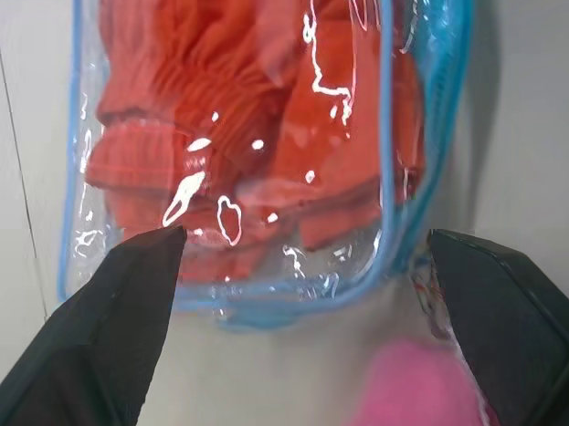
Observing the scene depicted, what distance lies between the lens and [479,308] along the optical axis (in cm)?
7.7

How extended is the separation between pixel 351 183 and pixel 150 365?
3.42 inches

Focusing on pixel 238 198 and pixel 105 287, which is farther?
pixel 238 198

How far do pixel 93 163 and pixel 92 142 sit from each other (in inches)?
1.48

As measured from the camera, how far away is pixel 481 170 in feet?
0.49

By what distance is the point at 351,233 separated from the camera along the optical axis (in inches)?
5.59

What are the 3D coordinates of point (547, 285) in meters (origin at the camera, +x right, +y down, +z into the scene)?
(0.049, 0.014, 0.066)

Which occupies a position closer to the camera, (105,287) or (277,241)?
(105,287)

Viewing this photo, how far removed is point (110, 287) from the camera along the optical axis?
0.210ft

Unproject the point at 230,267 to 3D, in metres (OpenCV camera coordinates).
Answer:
(-0.023, 0.023, 0.154)

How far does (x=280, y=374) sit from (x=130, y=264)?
11.6cm

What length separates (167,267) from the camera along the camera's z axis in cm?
8.5

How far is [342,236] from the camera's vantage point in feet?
0.47

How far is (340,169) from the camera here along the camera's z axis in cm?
13.1

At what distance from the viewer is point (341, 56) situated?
0.13 meters

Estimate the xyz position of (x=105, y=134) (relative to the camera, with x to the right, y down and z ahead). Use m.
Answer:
(-0.081, -0.036, 0.163)

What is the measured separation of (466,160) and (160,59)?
13.5cm

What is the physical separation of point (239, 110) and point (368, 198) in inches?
2.38

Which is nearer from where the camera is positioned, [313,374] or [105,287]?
[105,287]

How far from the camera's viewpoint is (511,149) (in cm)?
14.6

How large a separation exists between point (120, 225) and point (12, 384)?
0.12 meters
